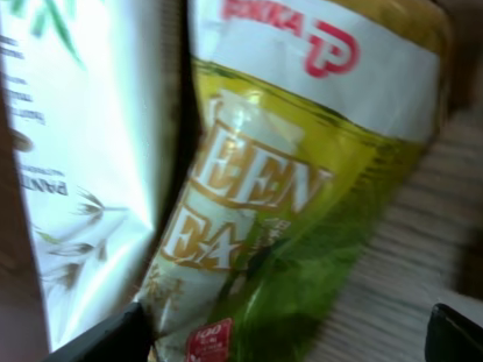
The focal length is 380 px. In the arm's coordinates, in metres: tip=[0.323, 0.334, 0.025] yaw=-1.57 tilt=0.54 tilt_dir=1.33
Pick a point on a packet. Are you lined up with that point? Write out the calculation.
Packet: at (87, 30)
Spot straight below the gripper: (291, 319)
Offset right in the image ≈ -0.066 m
Offset up in the image ≈ 0.071 m
Image right, in the arm's axes = (cos(yaw), sin(yaw)) = (cos(-1.57), sin(-1.57)) = (0.001, -1.000)
Image up, in the arm's axes = (-sin(yaw), cos(yaw)) = (1.000, 0.001)
Move = offset right × image right + offset up × image up = -0.066 × (0.001, -1.000) + 0.071 × (1.000, 0.001) = (0.071, 0.066) m
Target = tip + move = (0.323, 0.334) + (0.071, 0.066) = (0.394, 0.400) m
Length of the move = √(0.071² + 0.066²) = 0.097 m
Lined up (within 0.02 m)? 0.097 ≥ 0.02, so no
